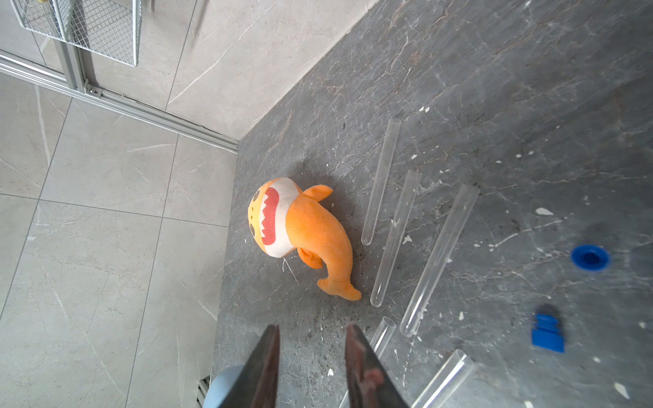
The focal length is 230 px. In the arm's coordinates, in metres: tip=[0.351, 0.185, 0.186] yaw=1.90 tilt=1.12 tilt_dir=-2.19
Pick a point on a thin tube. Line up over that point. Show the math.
Thin tube: pixel (395, 123)
Where the gripper would land: (316, 334)
Gap right in the image ≈ -0.038 m, ignoring height (the point only appears right of the landing spot because of the viewpoint)
Gap up in the image ≈ 0.204 m
Image right, in the arm's axes = (cos(yaw), sin(yaw)) = (cos(1.90), sin(1.90)) = (-0.323, 0.946)
Image up, in the arm's axes = (-sin(yaw), cos(yaw)) = (-0.946, -0.323)
Move = gap right · image right + gap up · image up = -0.038 · (-0.323, 0.946) + 0.204 · (-0.946, -0.323) = (-0.181, -0.102) m
Goal = tip + move = (0.351, 0.185) + (-0.181, -0.102) = (0.170, 0.083) m
Length of the move = √((-0.181)² + (-0.102)²) = 0.208 m
Lined up already (within 0.02 m)? 0.208 ≥ 0.02, so no
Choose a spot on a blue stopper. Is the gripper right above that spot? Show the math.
Blue stopper: pixel (547, 339)
Where the gripper would land: (316, 334)
Gap right in the image ≈ 0.047 m
Gap up in the image ≈ -0.010 m
Image right, in the arm's axes = (cos(yaw), sin(yaw)) = (cos(1.90), sin(1.90)) = (-0.323, 0.946)
Image up, in the arm's axes = (-sin(yaw), cos(yaw)) = (-0.946, -0.323)
Move = gap right · image right + gap up · image up = 0.047 · (-0.323, 0.946) + (-0.010) · (-0.946, -0.323) = (-0.006, 0.048) m
Goal = tip + move = (0.351, 0.185) + (-0.006, 0.048) = (0.345, 0.233) m
Length of the move = √((-0.006)² + 0.048²) = 0.048 m
Lined up (within 0.02 m)? 0.048 ≥ 0.02, so no
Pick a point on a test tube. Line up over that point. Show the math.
Test tube: pixel (411, 183)
Where the gripper would land: (316, 334)
Gap right in the image ≈ -0.031 m, ignoring height (the point only appears right of the landing spot because of the viewpoint)
Gap up in the image ≈ 0.127 m
Image right, in the arm's axes = (cos(yaw), sin(yaw)) = (cos(1.90), sin(1.90)) = (-0.323, 0.946)
Image up, in the arm's axes = (-sin(yaw), cos(yaw)) = (-0.946, -0.323)
Move = gap right · image right + gap up · image up = -0.031 · (-0.323, 0.946) + 0.127 · (-0.946, -0.323) = (-0.110, -0.070) m
Goal = tip + move = (0.351, 0.185) + (-0.110, -0.070) = (0.241, 0.115) m
Length of the move = √((-0.110)² + (-0.070)²) = 0.130 m
Lined up already (within 0.02 m)? 0.130 ≥ 0.02, so no
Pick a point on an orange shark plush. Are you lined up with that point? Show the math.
Orange shark plush: pixel (291, 223)
Where the gripper would land: (316, 334)
Gap right in the image ≈ -0.175 m
Gap up in the image ≈ 0.101 m
Image right, in the arm's axes = (cos(yaw), sin(yaw)) = (cos(1.90), sin(1.90)) = (-0.323, 0.946)
Image up, in the arm's axes = (-sin(yaw), cos(yaw)) = (-0.946, -0.323)
Move = gap right · image right + gap up · image up = -0.175 · (-0.323, 0.946) + 0.101 · (-0.946, -0.323) = (-0.039, -0.198) m
Goal = tip + move = (0.351, 0.185) + (-0.039, -0.198) = (0.312, -0.013) m
Length of the move = √((-0.039)² + (-0.198)²) = 0.202 m
Lined up (within 0.02 m)? 0.202 ≥ 0.02, so no
